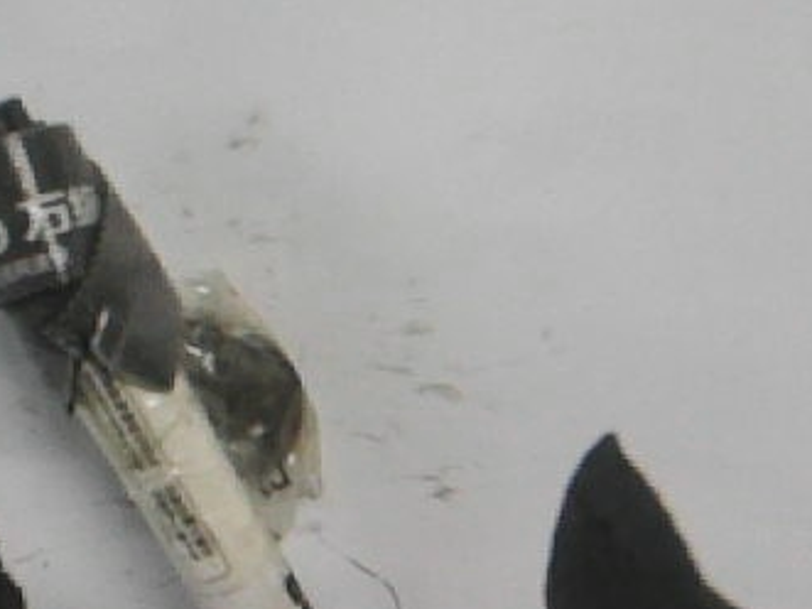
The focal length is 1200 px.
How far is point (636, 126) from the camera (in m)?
0.17
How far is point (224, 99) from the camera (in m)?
0.17
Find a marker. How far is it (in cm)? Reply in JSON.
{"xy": [192, 401], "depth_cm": 17.3}
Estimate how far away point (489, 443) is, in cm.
19.3
